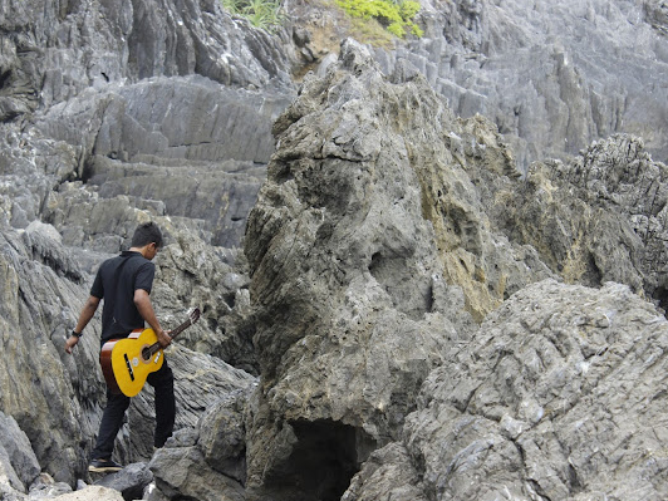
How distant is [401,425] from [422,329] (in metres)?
0.91

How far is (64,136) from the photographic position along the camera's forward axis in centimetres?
3452

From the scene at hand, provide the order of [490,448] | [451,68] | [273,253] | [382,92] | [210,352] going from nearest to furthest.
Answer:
[490,448], [273,253], [382,92], [210,352], [451,68]

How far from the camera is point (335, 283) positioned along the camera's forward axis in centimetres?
871

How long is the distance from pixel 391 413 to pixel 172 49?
35014 millimetres

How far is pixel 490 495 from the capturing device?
204 inches

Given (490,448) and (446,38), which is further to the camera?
(446,38)

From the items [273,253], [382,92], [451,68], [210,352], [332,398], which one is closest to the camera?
[332,398]

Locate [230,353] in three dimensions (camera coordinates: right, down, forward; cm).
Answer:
(-189, 188, 1784)

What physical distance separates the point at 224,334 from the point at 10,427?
30.9ft

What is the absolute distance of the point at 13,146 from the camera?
3316 centimetres

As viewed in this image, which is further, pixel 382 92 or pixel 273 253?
pixel 382 92

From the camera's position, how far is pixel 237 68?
40361mm

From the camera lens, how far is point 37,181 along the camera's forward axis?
103 ft

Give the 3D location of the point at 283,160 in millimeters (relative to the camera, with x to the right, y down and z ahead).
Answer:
(-494, -879, 9507)

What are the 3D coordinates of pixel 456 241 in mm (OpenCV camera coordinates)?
(1342, -96, 10746)

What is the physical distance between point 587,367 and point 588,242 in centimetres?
1339

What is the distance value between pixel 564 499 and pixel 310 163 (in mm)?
4870

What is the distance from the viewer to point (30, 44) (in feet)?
120

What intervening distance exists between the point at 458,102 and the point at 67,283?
3292 centimetres

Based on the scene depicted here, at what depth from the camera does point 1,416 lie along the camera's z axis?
896 cm

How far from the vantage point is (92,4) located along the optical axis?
39170 mm

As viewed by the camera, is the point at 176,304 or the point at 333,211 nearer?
the point at 333,211
